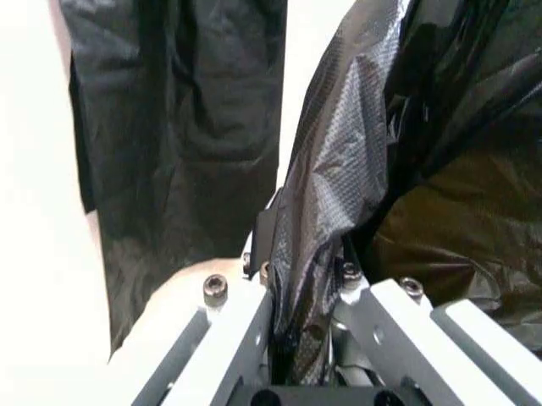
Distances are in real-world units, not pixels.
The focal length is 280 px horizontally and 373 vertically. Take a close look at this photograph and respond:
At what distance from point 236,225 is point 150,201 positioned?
15.0cm

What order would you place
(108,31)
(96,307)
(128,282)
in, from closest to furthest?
(108,31) → (128,282) → (96,307)

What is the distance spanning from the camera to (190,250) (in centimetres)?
42.5

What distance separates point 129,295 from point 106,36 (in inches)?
7.51

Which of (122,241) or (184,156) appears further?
(184,156)

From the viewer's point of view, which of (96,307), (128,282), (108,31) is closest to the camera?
(108,31)

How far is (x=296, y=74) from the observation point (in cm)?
48.4

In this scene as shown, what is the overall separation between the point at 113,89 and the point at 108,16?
47 millimetres

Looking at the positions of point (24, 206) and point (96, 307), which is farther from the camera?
point (96, 307)

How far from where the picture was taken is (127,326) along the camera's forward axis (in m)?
0.292

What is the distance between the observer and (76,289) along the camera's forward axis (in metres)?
0.349

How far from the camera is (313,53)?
0.499 metres

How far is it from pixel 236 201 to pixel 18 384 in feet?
1.057

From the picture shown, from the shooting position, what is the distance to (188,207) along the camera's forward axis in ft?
1.348

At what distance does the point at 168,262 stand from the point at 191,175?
10.0cm

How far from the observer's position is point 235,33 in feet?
1.182

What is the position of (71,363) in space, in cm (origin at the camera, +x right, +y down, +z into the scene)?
(-26.6, 15.8, 36.3)

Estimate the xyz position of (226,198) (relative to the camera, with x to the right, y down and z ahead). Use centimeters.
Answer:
(-6.7, -0.8, 42.9)

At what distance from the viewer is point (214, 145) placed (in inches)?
15.76

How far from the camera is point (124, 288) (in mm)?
279

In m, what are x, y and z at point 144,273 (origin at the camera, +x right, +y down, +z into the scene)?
(-0.150, 0.061, 0.327)

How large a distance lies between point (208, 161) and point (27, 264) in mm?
234

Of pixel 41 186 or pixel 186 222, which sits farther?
pixel 186 222
